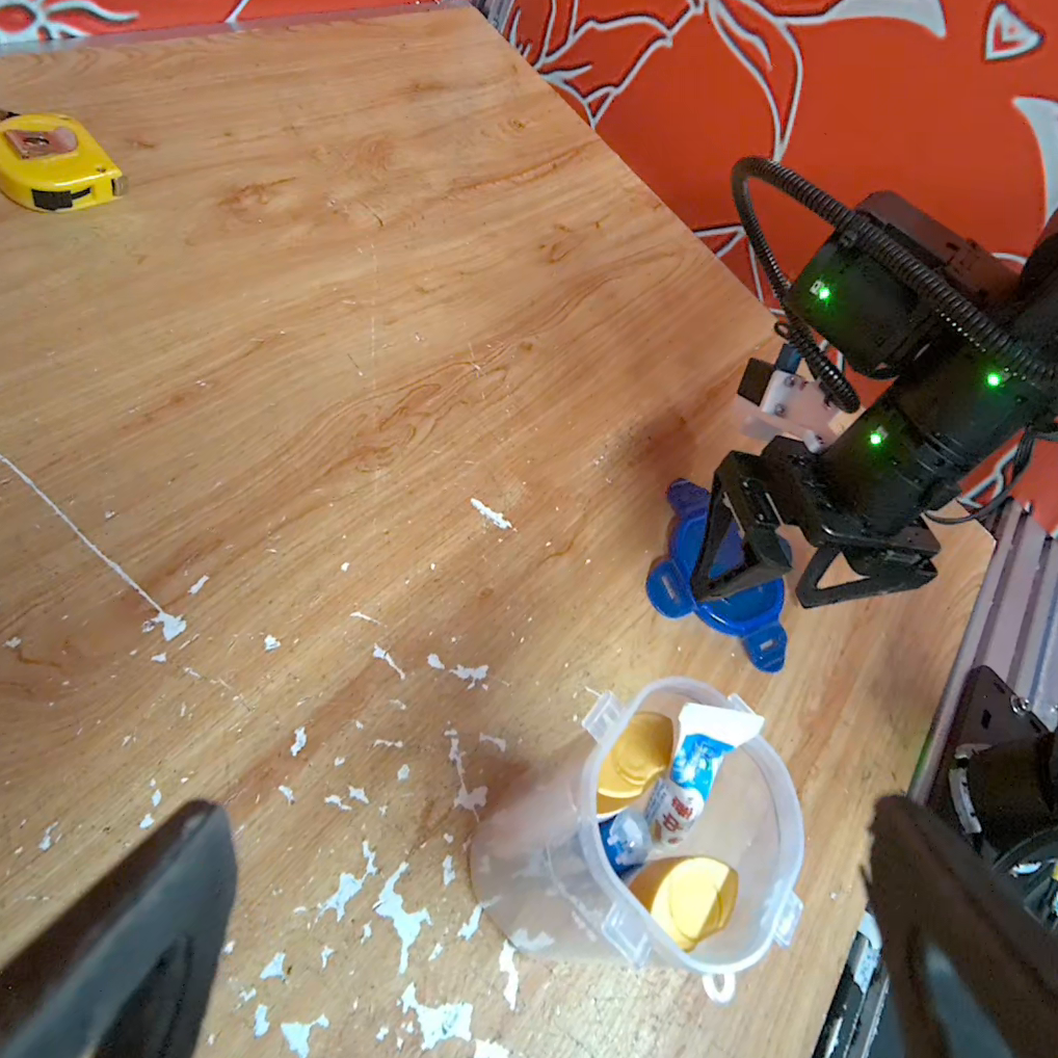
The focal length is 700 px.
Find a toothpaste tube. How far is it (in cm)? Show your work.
Position in the image: (715, 731)
Endpoints: (648, 823), (728, 708)
Size in the image = √((728 − 648)² + (823 − 708)²) = 140 px
True size ≈ 4.9 cm
Distance = focal length × true size ÷ size in the image = 700 × 4.9 ÷ 140 = 24.5 cm
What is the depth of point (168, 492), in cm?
34.9
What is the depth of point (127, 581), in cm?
32.1
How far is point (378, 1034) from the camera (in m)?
0.275
